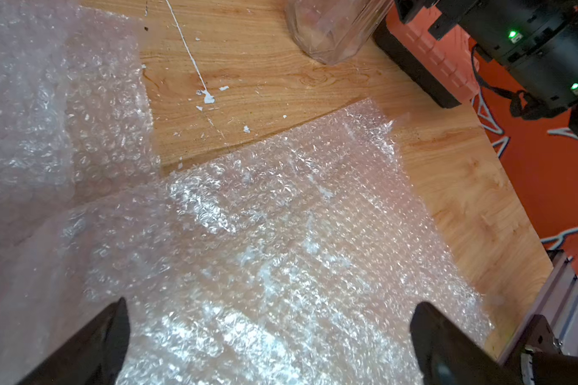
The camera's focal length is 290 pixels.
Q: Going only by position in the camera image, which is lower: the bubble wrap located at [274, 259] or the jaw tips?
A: The jaw tips.
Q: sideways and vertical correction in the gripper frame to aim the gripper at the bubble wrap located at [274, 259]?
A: Right 0.1 inches / down 3.5 inches.
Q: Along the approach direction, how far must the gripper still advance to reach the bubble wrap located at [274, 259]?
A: 4.3 inches.
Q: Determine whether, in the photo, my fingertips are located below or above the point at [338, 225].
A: Below.
